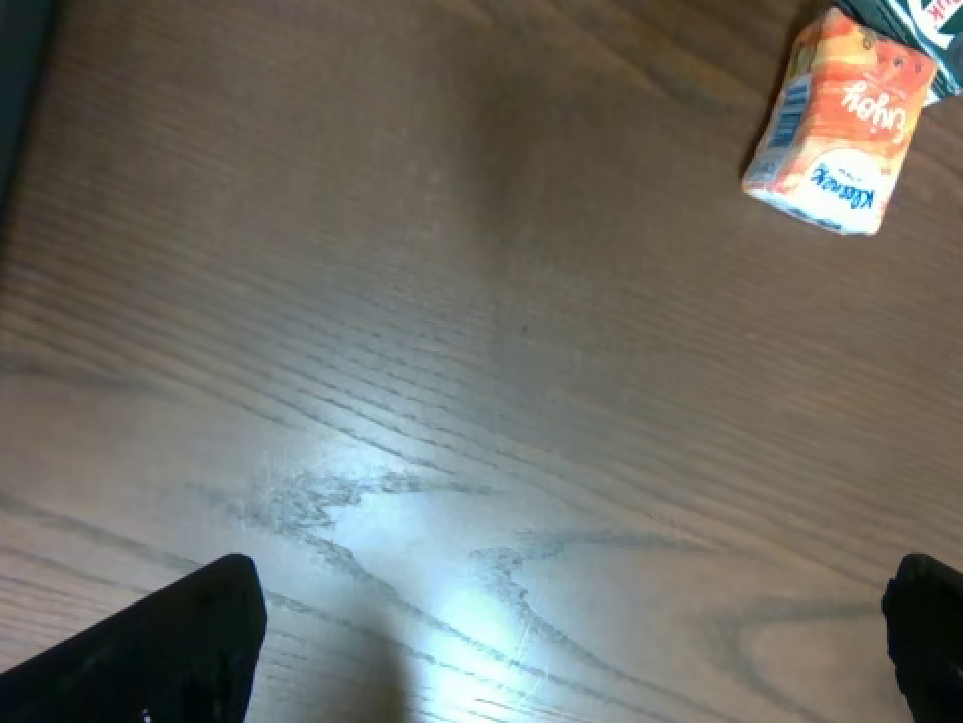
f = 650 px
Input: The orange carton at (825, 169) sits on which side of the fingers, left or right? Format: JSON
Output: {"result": "right"}
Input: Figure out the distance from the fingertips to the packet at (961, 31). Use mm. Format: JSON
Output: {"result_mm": 277}
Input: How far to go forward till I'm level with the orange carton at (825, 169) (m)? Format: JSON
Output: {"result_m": 0.188}
